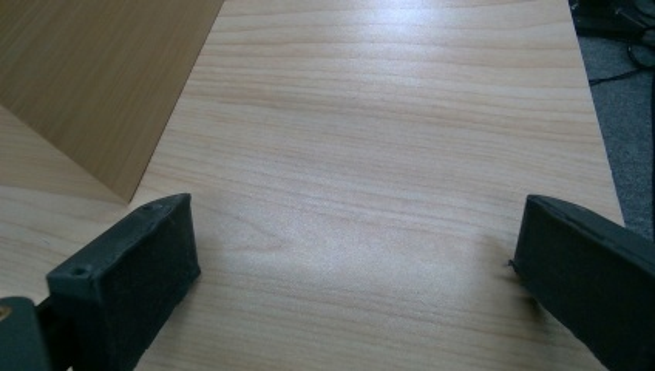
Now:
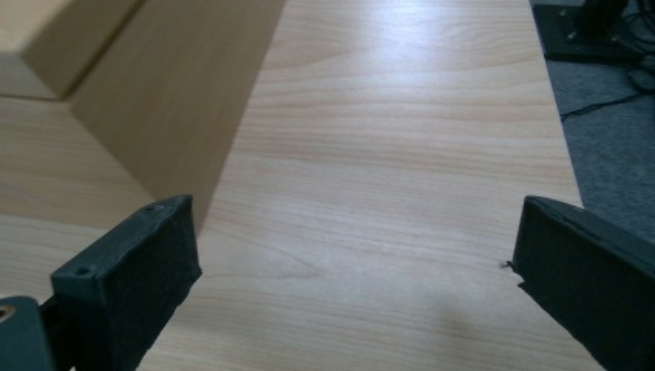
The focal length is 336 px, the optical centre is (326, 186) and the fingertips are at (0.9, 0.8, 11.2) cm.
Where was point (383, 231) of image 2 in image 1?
[366, 194]
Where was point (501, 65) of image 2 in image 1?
[516, 3]
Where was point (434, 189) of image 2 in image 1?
[431, 145]
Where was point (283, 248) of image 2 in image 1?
[239, 213]
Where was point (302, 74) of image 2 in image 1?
[275, 7]
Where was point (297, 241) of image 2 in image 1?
[257, 206]
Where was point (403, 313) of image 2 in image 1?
[387, 296]
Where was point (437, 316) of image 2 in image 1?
[429, 300]
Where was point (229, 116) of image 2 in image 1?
[183, 56]
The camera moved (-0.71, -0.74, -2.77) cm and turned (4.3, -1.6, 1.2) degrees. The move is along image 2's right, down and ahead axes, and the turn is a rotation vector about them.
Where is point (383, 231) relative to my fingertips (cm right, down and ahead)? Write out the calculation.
In image 1: (366, 194)
Lens distortion: small, but the parallax is too slight for a reliable depth
Estimated depth ≈ 13.6 cm
Right of the camera = (x - centre x) * depth / focal length = (383 - 326) * 13.6 / 336 = 2.3 cm
Down from the camera = (y - centre y) * depth / focal length = (231 - 186) * 13.6 / 336 = 1.8 cm
From the fingertips = (right, down, depth) - fingertips = (2.3, 1.8, 13.6) - (0.9, 0.8, 11.2) = (1.4, 1.0, 2.4) cm
Between the fingers? no
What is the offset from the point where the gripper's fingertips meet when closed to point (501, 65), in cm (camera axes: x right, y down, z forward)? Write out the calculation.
In image 1: (516, 3)
Lens distortion: small
Without the rotation = (516, 3) rotated by (-4.3, 1.6, -1.2) degrees = (518, 28)
Parallax in y = 28 - 65 = -37 px
Pixels from centre = 28 - 186 = -158 px
Depth = (focal length * move down - pixels from centre * move ahead) / parallax = (336 * (-0.74) - (-158) * (-2.77)) / (-37) = (-248.64 - 437.66) / (-37) = -686.3 / (-37) = 18.5 cm
Right of the camera = (x - centre x) * depth / focal length = (501 - 326) * 18.5 / 336 = 9.6 cm
Down from the camera = (y - centre y) * depth / focal length = (65 - 186) * 18.5 / 336 = -6.7 cm
From the fingertips = (right, down, depth) - fingertips = (9.6, -6.7, 18.5) - (0.9, 0.8, 11.2) = (8.7, -7.5, 7.3) cm
Between the fingers? no
